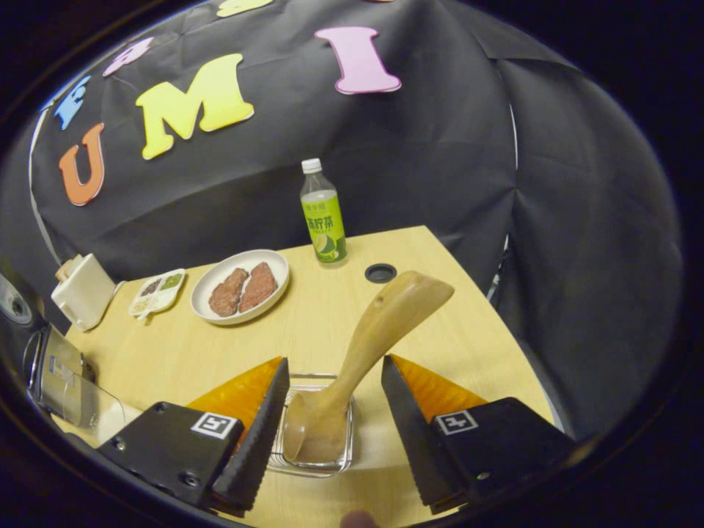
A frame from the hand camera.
Comparing the green drink bottle at pixel 322,216 and the small seasoning dish at pixel 157,291, the smaller distance from the camera belongs to the green drink bottle.
The camera's distance to the wooden table at pixel 329,308 comes out to thirty-five centimetres.
Measured from the camera, the wooden spoon at pixel 373,330 is eleven centimetres away.
The wooden table at pixel 329,308 and the small seasoning dish at pixel 157,291 sit about forty-four centimetres from each other.
The direct distance between the wooden spoon at pixel 373,330 and the green drink bottle at pixel 322,216 works out to twenty-nine centimetres.
